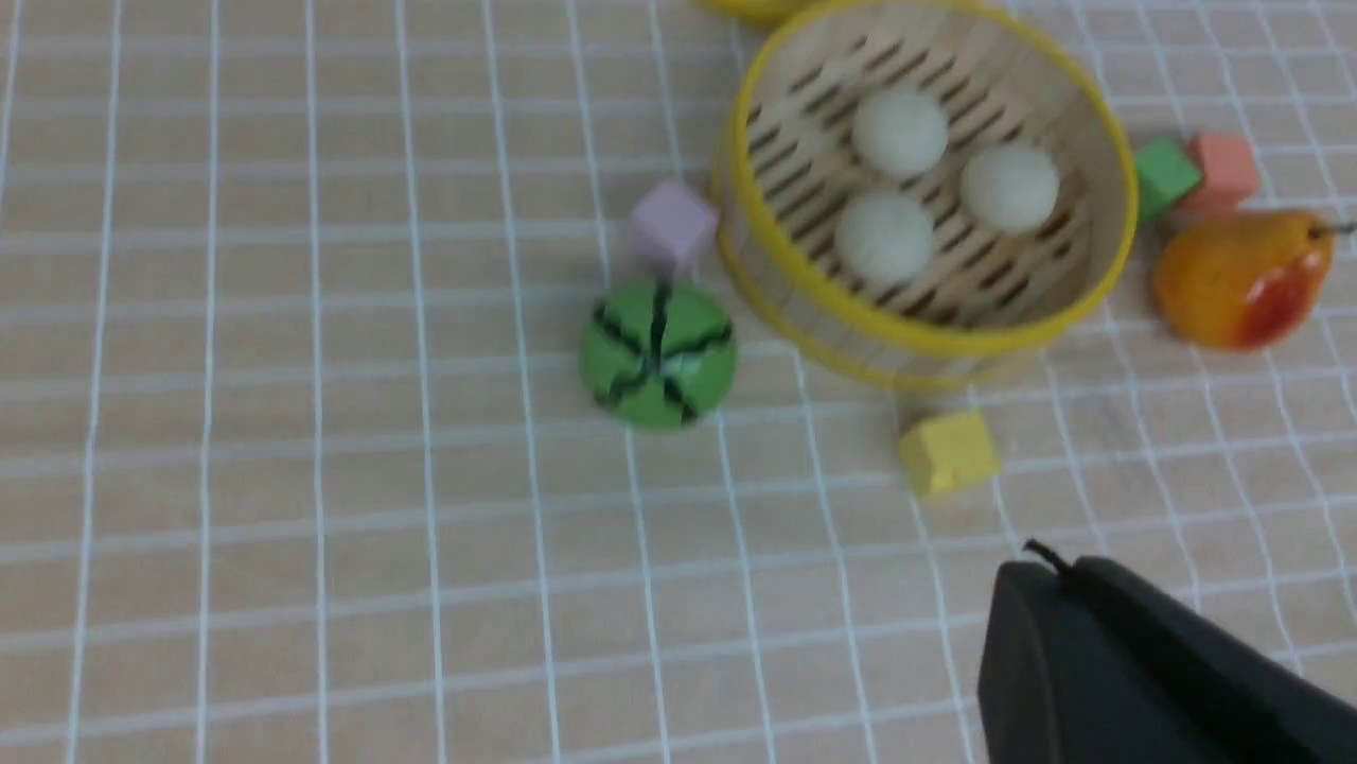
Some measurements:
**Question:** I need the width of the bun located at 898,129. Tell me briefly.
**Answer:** My estimate is 51 mm.

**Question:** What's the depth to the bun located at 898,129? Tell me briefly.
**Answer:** Close to 533 mm.

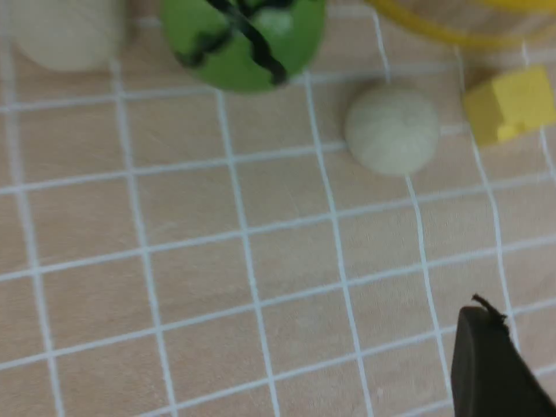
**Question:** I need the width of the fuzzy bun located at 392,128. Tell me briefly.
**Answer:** My estimate is 50 mm.

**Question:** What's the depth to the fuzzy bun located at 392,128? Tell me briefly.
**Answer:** Close to 263 mm.

